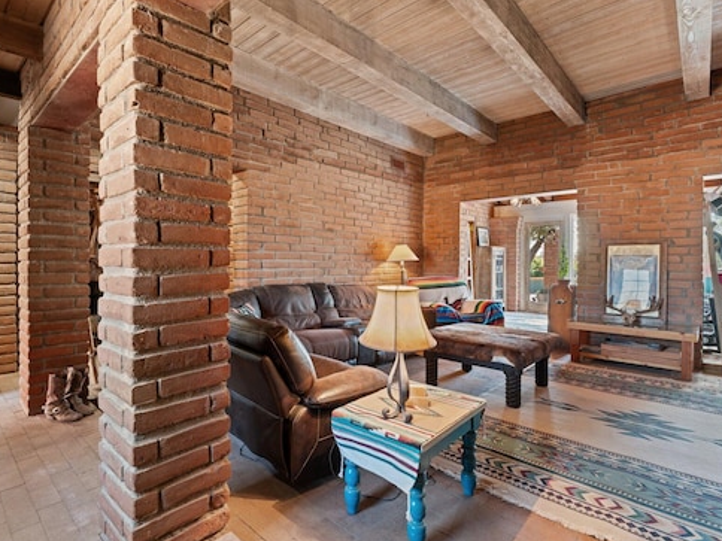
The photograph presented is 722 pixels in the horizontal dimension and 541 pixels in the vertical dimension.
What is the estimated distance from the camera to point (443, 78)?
4.20 meters

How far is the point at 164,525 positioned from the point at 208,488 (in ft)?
0.57

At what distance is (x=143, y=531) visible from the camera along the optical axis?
1247 millimetres

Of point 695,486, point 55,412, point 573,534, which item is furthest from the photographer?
point 55,412

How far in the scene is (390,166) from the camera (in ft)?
19.6

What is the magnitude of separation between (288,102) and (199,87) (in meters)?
3.08

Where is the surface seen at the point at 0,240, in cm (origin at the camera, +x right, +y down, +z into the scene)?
(-367, -30, 367)

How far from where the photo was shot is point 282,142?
14.9ft

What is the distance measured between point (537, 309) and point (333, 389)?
8575 mm

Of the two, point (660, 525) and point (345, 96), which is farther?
point (345, 96)

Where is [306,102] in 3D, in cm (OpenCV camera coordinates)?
(-62, -187, 424)

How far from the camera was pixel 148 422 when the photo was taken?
124 cm

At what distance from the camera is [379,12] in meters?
2.96

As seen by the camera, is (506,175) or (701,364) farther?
(506,175)

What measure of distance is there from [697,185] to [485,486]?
4206mm

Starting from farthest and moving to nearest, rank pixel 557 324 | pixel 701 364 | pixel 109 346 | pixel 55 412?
1. pixel 557 324
2. pixel 701 364
3. pixel 55 412
4. pixel 109 346

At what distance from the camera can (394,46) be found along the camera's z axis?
3514 millimetres

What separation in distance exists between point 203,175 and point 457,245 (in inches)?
208

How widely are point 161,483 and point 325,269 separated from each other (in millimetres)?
3895

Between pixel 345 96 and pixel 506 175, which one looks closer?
pixel 345 96

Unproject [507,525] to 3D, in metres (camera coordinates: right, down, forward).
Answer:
(0.64, 1.13, 1.77)

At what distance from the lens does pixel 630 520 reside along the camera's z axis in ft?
6.06

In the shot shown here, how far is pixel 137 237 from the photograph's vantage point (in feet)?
3.96
